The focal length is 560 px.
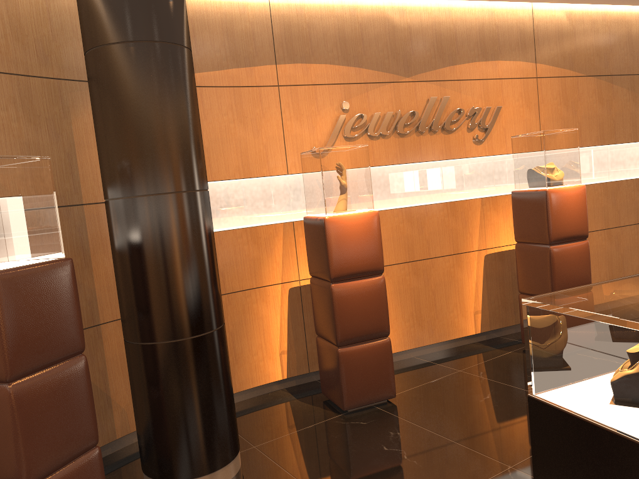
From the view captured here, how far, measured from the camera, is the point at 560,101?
229 inches

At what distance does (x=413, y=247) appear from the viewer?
5.25m

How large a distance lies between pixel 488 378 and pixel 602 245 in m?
2.54

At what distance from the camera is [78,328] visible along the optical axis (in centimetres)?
276

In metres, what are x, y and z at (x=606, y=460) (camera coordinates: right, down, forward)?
(0.93, 0.72, 1.81)

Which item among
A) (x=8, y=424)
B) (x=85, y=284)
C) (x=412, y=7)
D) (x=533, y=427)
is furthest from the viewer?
(x=412, y=7)

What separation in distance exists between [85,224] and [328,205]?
5.53 ft

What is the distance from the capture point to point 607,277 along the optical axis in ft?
20.3

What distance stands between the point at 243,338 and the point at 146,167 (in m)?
2.00

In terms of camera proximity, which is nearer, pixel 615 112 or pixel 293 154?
pixel 293 154

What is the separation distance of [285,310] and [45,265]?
2462mm

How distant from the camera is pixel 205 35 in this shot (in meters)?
4.39

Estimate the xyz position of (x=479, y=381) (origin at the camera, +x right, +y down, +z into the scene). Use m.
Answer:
(1.31, 1.17, 4.58)

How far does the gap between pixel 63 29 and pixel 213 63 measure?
3.73 feet

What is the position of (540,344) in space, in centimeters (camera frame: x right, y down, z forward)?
(81, 38, 203)

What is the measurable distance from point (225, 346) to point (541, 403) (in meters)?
1.97

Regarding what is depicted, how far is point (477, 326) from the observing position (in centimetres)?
557

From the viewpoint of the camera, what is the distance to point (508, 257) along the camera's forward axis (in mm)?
5669

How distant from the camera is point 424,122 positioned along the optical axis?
5181 mm

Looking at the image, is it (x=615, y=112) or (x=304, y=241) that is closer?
(x=304, y=241)

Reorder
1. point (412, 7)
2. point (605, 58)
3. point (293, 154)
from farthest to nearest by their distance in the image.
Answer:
point (605, 58)
point (412, 7)
point (293, 154)

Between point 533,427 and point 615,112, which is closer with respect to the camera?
point 533,427

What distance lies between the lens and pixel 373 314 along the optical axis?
4.20m
